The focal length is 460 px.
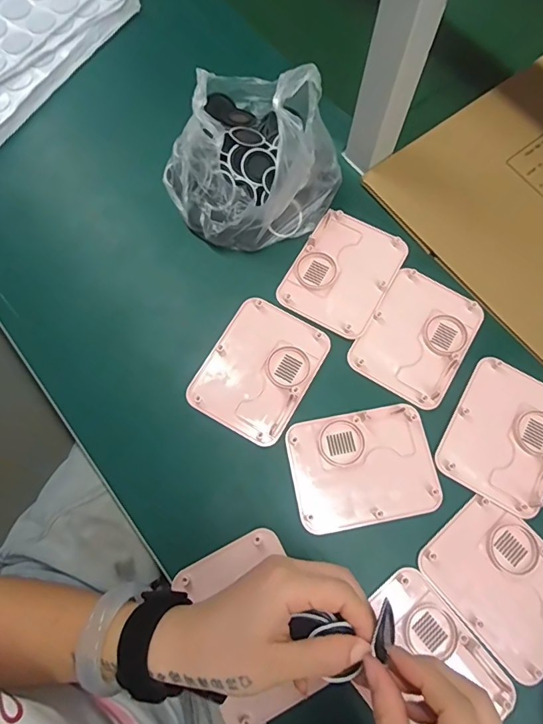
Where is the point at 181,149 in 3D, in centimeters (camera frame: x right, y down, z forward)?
(-9.6, -22.8, 49.2)

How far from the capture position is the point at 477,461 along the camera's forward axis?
0.412 metres

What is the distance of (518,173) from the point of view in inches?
20.02

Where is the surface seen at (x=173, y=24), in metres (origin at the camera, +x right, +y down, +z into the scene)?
(-0.130, -0.446, 0.609)

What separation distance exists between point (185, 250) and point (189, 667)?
1.202 feet

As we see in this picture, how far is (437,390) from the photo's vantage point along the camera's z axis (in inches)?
17.00

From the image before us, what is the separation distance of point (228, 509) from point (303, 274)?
23.9 cm

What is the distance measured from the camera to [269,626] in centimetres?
26.4

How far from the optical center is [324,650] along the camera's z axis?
26.7 cm

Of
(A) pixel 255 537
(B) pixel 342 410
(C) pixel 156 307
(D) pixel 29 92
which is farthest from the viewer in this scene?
(D) pixel 29 92

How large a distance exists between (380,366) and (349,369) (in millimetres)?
30

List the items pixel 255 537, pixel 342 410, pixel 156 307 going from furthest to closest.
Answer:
pixel 156 307 → pixel 342 410 → pixel 255 537

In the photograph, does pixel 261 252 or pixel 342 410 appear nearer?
pixel 342 410

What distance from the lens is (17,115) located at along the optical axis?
0.524 m

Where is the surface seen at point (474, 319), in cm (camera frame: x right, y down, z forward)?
(20.1, -4.2, 45.5)

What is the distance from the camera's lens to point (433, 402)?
0.428 m

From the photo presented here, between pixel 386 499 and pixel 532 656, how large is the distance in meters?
0.162

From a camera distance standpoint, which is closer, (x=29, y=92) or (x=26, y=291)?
(x=26, y=291)

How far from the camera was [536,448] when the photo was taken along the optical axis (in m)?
0.416

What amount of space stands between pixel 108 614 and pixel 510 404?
0.375 metres

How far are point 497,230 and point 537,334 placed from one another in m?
0.120

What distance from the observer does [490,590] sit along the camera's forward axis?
1.260ft

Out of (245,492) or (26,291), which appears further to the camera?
(26,291)
